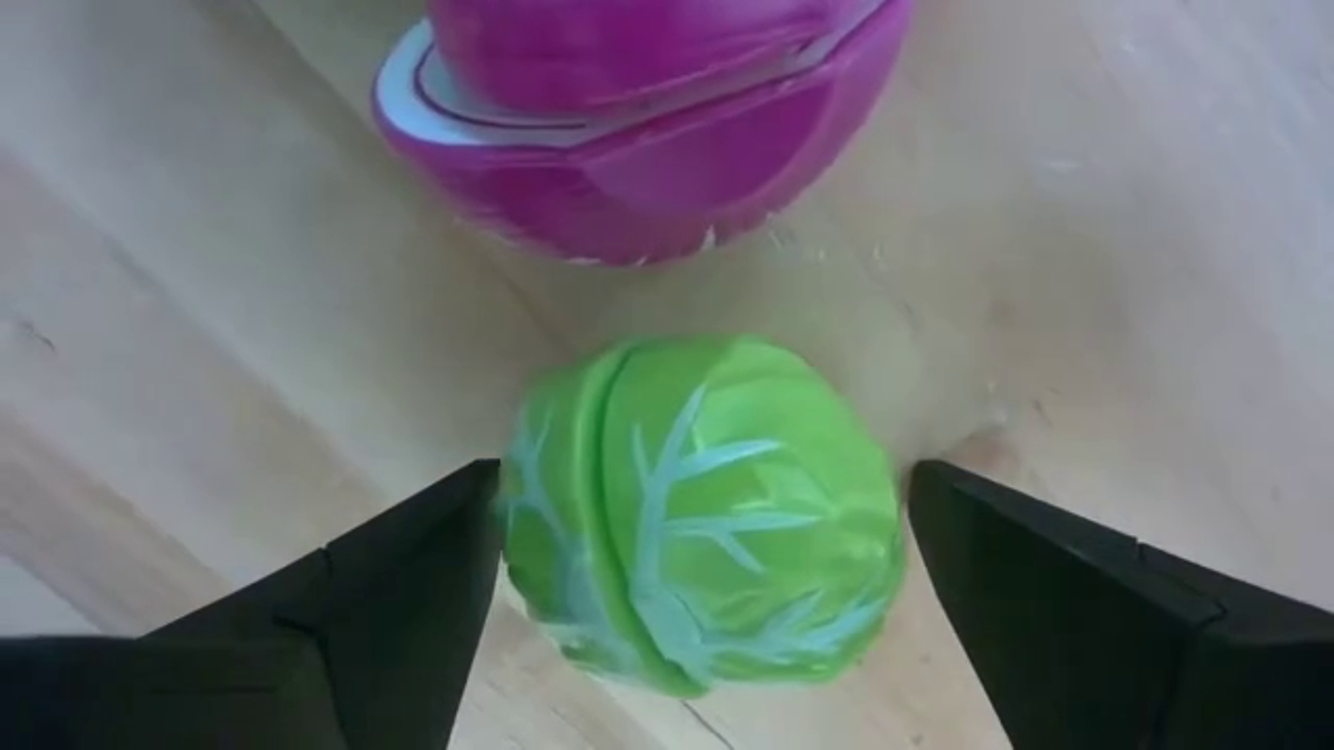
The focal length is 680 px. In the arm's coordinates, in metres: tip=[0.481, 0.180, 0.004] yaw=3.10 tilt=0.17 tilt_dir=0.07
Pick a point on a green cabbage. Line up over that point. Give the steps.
Green cabbage: pixel (699, 517)
Where the gripper would land: (729, 491)
Gap right in the picture: about -0.002 m
Gap up in the picture: about 0.015 m, ignoring height (the point only appears below the landing spot because of the viewpoint)
Picture right, in the arm's axes = (cos(yaw), sin(yaw)) = (cos(3.10), sin(3.10)) = (-0.999, 0.042)
Picture up, in the arm's axes = (-sin(yaw), cos(yaw)) = (-0.042, -0.999)
Move = gap right * picture right + gap up * picture up = -0.002 * (-0.999, 0.042) + 0.015 * (-0.042, -0.999) = (0.001, -0.015) m
Goal = tip + move = (0.481, 0.180) + (0.001, -0.015) = (0.482, 0.165) m
Distance to move = sqrt(0.001^2 + (-0.015)^2) = 0.015 m
Already lined up (within 0.02 m)? 0.015 < 0.02, so yes
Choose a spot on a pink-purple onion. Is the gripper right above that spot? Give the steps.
Pink-purple onion: pixel (624, 115)
Where the gripper would land: (729, 491)
Gap right in the picture: about -0.007 m
Gap up in the picture: about 0.057 m
Picture right, in the arm's axes = (cos(yaw), sin(yaw)) = (cos(3.10), sin(3.10)) = (-0.999, 0.042)
Picture up, in the arm's axes = (-sin(yaw), cos(yaw)) = (-0.042, -0.999)
Move = gap right * picture right + gap up * picture up = -0.007 * (-0.999, 0.042) + 0.057 * (-0.042, -0.999) = (0.005, -0.057) m
Goal = tip + move = (0.481, 0.180) + (0.005, -0.057) = (0.486, 0.123) m
Distance to move = sqrt(0.005^2 + (-0.057)^2) = 0.057 m
Lined up (within 0.02 m)? 0.057 >= 0.02, so no
